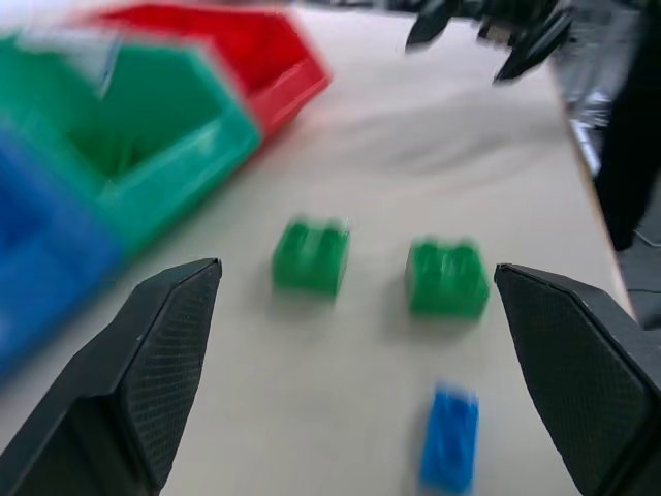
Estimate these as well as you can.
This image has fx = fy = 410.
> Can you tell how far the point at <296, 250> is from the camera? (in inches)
7.7 in
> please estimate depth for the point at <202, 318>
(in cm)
8.8 cm
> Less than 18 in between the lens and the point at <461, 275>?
Yes
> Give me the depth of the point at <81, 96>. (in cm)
26.9 cm
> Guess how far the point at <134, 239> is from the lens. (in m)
0.180 m
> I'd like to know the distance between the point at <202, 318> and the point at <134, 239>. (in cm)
11.2 cm
